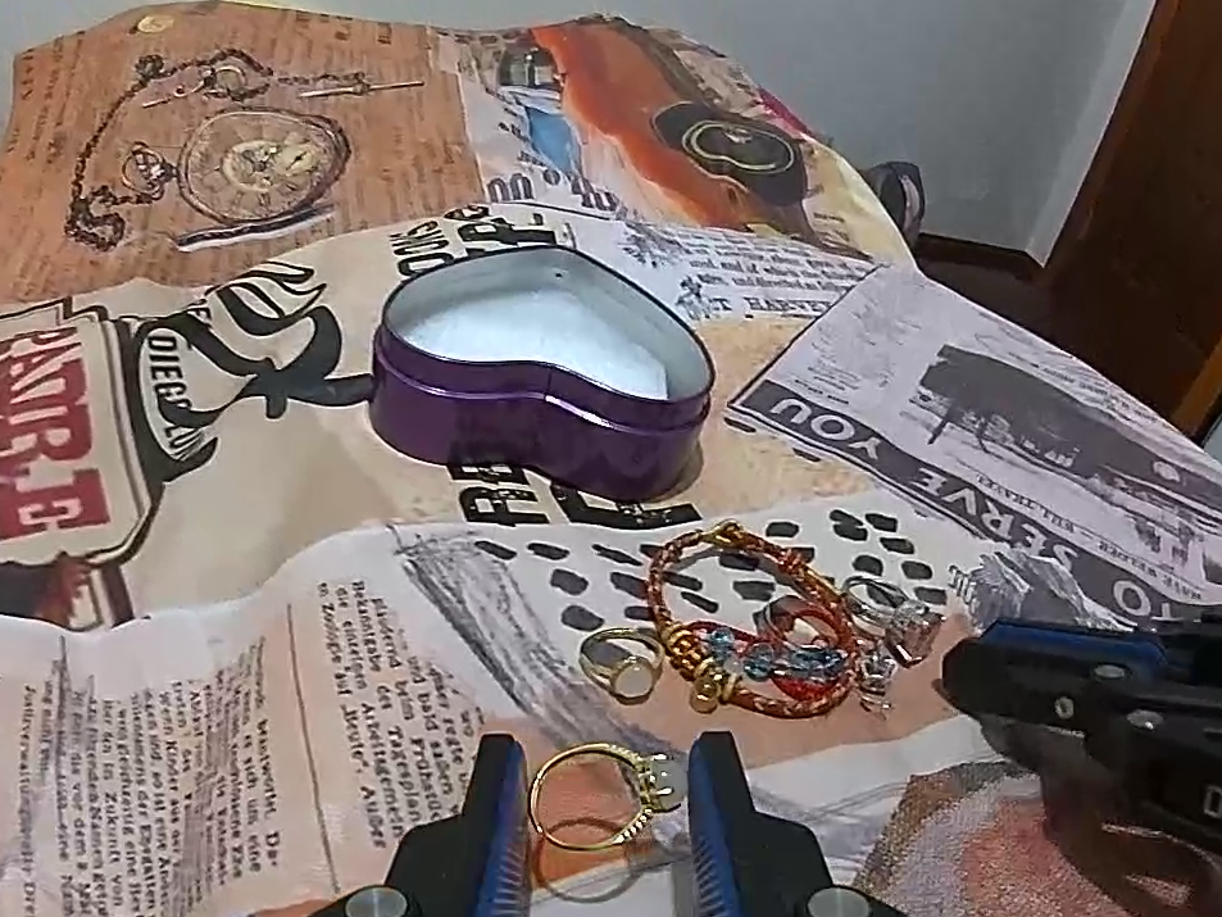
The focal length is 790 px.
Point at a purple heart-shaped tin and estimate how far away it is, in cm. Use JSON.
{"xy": [541, 362], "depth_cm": 20.8}
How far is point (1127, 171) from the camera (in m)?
1.562
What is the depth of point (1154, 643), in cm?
15.2
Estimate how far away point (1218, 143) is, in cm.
127.1
